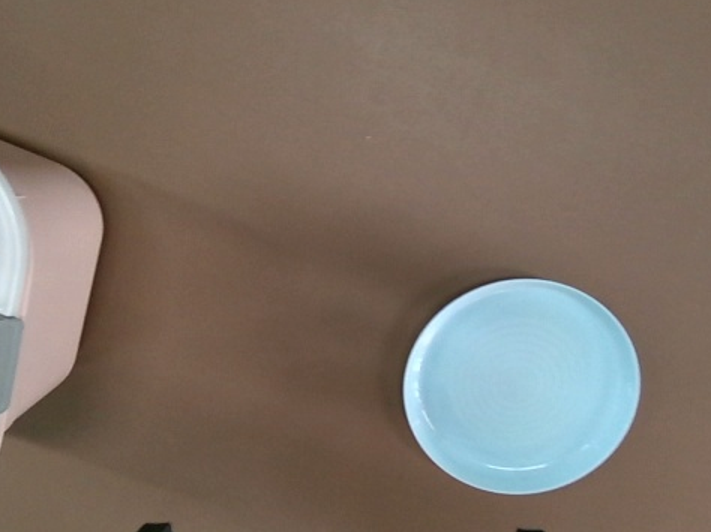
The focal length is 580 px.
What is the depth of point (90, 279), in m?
0.460
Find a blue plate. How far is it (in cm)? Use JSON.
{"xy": [522, 376], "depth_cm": 47.2}
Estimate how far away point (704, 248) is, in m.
0.437
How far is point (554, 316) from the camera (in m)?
0.456
